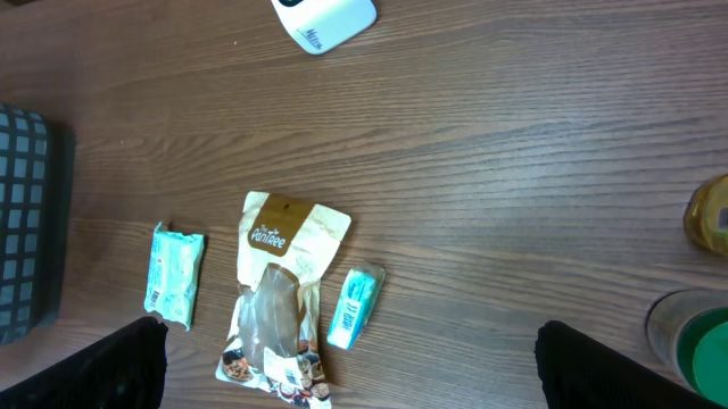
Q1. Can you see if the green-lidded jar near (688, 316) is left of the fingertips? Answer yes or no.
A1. No.

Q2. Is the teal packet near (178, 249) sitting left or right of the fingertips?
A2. Left.

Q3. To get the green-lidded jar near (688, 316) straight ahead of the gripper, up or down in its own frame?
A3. Down.

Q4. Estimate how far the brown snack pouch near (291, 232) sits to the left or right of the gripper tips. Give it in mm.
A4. Left: 72 mm.

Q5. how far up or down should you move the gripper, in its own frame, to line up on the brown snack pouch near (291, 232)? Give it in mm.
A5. Down: 112 mm.

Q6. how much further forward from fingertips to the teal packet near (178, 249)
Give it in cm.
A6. 32.0 cm.

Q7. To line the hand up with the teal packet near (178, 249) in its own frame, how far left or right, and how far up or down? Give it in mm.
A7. Left: 231 mm / down: 173 mm.

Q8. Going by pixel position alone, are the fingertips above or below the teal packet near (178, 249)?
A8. Below.

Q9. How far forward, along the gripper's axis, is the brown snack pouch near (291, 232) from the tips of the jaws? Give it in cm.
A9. 25.6 cm.

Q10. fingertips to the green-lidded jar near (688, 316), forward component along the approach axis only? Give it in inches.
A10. 4.7 in.

